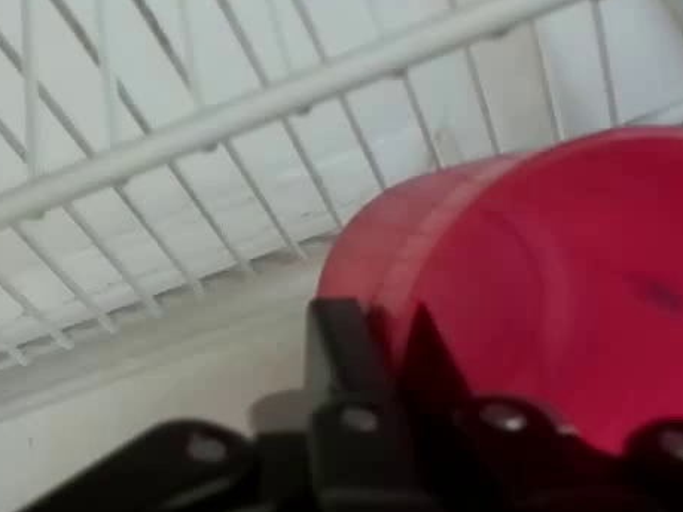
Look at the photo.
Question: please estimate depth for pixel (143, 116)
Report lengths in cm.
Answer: Approximately 34.1 cm.

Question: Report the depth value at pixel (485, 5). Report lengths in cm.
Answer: Approximately 13.9 cm.

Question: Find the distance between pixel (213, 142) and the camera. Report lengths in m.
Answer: Approximately 0.143 m.

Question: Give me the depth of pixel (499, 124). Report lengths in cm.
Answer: Approximately 28.4 cm.

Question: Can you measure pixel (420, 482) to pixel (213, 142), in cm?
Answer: Approximately 5.4 cm.

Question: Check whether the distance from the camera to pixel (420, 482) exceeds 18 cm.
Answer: Nope.

